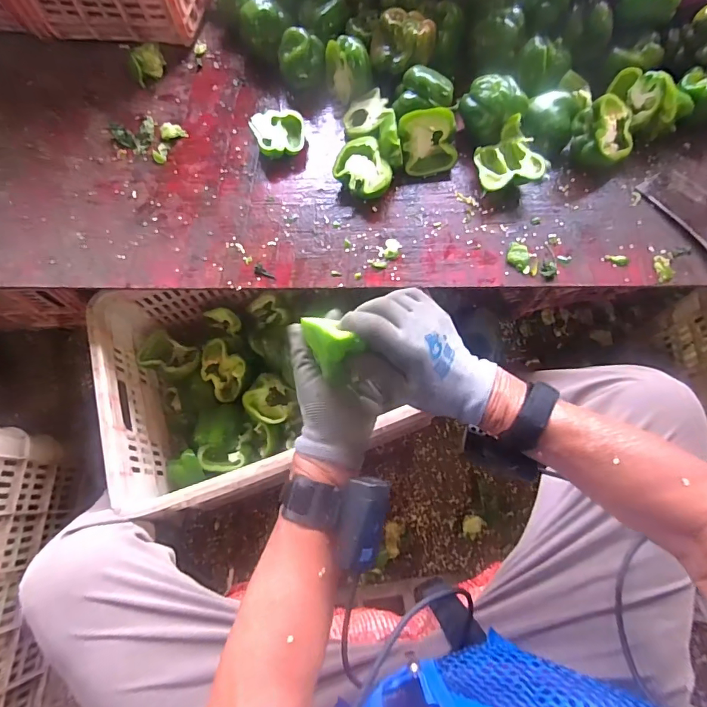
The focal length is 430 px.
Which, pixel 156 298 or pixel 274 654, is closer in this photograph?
pixel 274 654

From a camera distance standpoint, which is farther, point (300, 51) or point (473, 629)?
point (300, 51)

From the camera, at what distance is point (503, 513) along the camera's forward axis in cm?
83.0

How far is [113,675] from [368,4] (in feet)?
3.30

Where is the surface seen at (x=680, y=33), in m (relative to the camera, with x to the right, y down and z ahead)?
(0.534, -0.526, 0.658)

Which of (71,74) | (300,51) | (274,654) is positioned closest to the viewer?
(274,654)

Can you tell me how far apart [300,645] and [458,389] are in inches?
9.07

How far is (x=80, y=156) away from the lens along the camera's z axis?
0.70 meters

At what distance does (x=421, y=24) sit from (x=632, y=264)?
486mm

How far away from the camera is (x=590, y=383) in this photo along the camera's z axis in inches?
21.93

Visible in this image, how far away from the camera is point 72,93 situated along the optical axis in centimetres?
74.4

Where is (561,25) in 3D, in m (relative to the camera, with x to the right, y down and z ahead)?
(0.341, -0.541, 0.660)

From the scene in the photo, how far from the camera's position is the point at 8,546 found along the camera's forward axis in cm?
69.9

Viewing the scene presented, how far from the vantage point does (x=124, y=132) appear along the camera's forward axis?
0.70 meters

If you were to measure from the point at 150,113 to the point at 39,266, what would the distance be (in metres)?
0.33

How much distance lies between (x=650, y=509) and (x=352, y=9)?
87.4 centimetres

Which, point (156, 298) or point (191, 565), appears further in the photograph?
point (191, 565)

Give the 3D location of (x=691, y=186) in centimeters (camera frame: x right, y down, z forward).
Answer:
(51.2, -25.6, 63.0)

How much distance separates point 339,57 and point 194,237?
382 mm

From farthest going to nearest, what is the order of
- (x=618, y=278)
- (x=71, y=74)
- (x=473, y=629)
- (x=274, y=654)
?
(x=71, y=74)
(x=618, y=278)
(x=473, y=629)
(x=274, y=654)

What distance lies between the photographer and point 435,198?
64.1cm

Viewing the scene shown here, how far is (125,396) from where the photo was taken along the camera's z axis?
0.68 meters

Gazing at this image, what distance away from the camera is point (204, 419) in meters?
0.72
